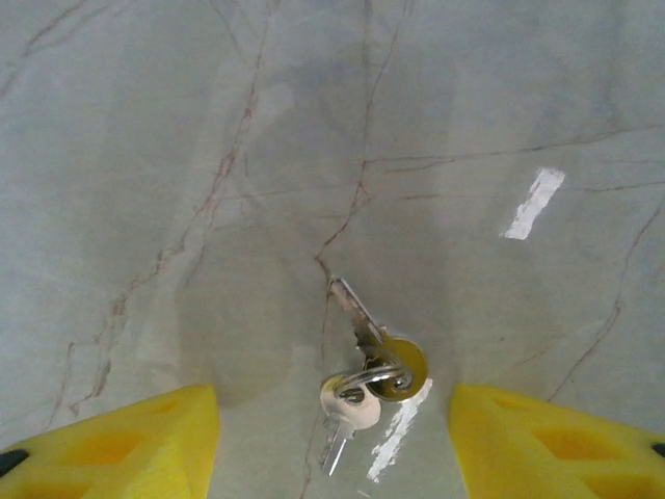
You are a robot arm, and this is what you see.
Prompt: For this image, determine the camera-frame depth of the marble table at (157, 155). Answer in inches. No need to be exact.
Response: 3

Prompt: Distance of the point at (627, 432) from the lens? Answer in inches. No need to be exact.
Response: 3

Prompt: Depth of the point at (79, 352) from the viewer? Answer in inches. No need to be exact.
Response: 4

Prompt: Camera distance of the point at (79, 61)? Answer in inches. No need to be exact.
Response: 3

